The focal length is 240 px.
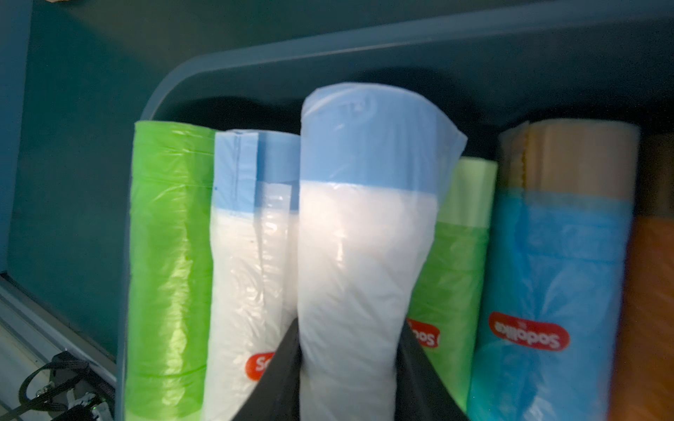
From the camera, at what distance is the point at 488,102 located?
0.355 feet

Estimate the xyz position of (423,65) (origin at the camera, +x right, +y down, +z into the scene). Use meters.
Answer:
(0.033, -0.052, 0.089)

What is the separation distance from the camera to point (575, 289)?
0.085 m

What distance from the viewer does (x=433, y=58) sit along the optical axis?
85 millimetres

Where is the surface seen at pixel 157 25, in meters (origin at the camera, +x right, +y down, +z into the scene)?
(-0.172, -0.166, 0.219)

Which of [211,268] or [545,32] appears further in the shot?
[211,268]

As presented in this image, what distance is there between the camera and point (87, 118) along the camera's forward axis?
25.9 cm

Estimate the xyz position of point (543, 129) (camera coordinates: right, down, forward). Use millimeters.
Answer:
(79, -29, 89)

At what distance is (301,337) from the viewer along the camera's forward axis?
0.077 metres

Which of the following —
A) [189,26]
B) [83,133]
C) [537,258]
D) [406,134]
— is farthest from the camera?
[83,133]

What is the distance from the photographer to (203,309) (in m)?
0.100

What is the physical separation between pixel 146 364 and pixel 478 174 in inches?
6.11

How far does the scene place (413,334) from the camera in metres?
0.081

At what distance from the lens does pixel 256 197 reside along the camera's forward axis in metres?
0.085

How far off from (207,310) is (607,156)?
0.160 m

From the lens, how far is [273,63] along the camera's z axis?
0.099m

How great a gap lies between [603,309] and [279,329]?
11.3 cm

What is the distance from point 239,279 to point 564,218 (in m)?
0.119

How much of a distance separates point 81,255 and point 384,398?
36.3 cm

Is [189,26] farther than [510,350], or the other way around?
[189,26]

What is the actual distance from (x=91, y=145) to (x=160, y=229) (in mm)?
266

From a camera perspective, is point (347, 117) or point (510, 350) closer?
point (347, 117)

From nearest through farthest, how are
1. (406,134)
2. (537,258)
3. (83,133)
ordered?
1. (406,134)
2. (537,258)
3. (83,133)
